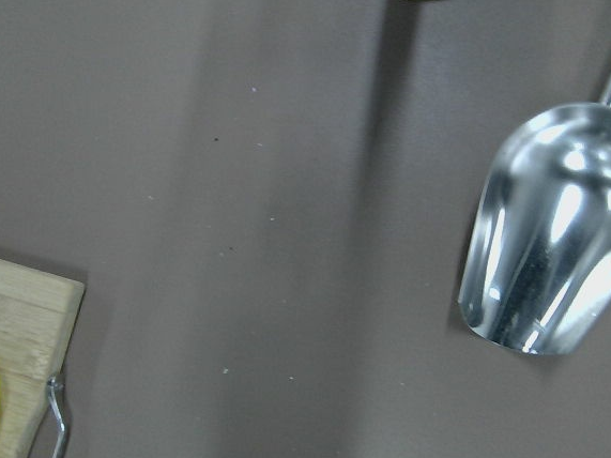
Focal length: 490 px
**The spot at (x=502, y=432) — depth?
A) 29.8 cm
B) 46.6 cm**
A

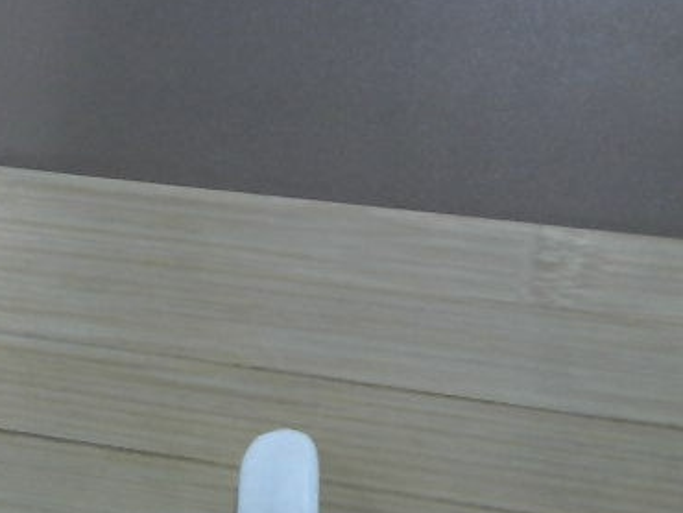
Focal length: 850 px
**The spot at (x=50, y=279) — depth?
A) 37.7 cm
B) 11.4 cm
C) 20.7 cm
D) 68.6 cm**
C

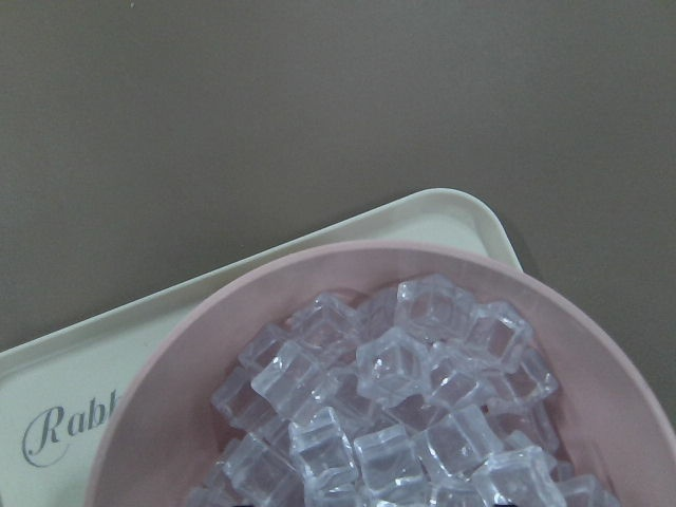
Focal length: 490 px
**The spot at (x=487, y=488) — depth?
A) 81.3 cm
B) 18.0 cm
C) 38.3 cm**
B

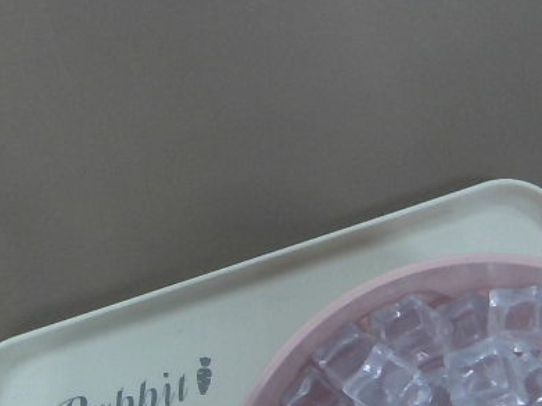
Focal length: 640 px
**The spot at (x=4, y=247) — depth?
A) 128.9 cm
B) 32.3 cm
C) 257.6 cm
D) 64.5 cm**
B

